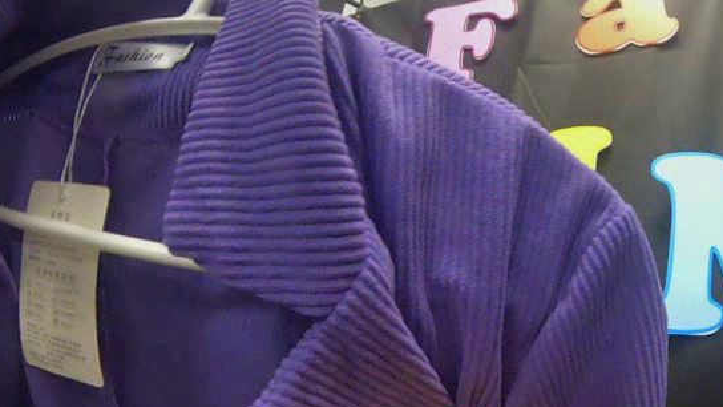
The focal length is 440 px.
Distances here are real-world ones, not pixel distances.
(1) Give me the direct distance from the spot at (431, 374) to the spot at (649, 204).
Solution: approx. 0.646 metres
(2) What is the distance between the camera and the spot at (572, 365)?
Solution: approx. 0.112 metres
(3) depth from camera for the spot at (170, 123)
Solution: approx. 0.159 metres
(4) The spot at (217, 201): more than 0.068 metres from the lens or not? (Y/N)
Solution: Y
(5) How far away from the viewer does the spot at (513, 168) sit?
Solution: approx. 0.129 metres
(6) How far away from the viewer does the spot at (649, 204) sit?
Solution: approx. 0.576 metres
